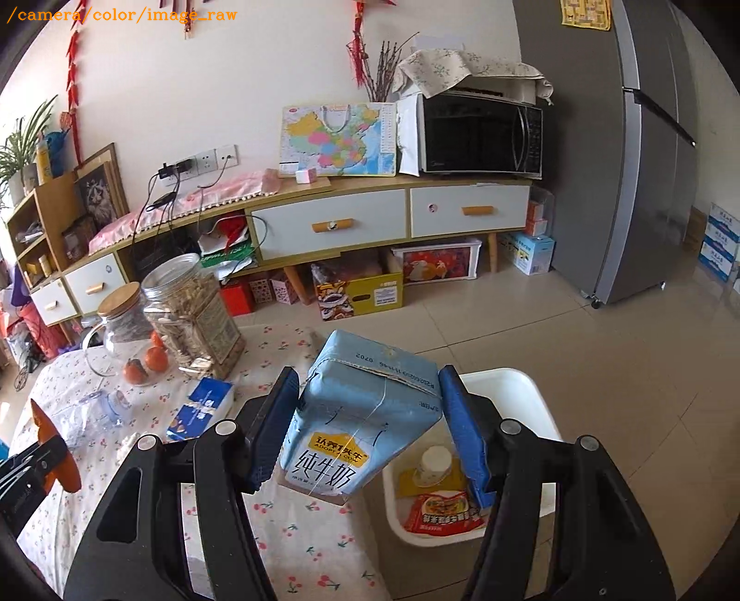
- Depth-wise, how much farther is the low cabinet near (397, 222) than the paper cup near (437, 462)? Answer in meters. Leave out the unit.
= 0.451
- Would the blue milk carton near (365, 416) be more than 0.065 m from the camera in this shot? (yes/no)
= Yes.
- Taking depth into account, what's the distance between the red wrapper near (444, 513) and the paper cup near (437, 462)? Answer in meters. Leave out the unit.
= 0.099
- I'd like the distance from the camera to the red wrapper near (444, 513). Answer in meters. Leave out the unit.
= 0.380
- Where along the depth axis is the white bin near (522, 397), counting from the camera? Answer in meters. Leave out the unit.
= 0.360
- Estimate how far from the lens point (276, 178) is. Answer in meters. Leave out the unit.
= 0.884
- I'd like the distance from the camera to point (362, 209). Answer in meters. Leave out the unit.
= 0.841
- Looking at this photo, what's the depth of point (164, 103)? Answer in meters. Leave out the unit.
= 0.685
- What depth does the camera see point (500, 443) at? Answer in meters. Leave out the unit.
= 0.069
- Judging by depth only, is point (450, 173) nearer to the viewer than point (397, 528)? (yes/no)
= No.
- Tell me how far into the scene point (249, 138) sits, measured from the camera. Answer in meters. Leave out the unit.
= 0.877
